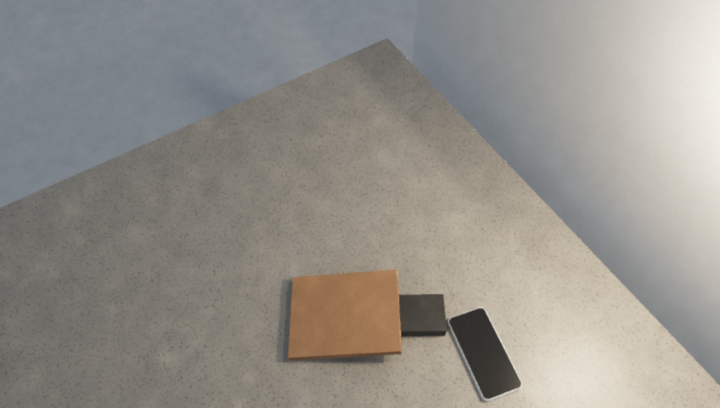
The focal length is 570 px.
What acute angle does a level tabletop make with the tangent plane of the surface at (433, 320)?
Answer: About 0 deg
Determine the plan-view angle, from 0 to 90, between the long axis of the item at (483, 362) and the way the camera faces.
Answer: About 19 deg
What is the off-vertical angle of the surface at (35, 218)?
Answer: About 90 deg
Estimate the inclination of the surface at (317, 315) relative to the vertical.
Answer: About 81 deg
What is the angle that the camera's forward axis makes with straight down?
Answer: About 33 deg
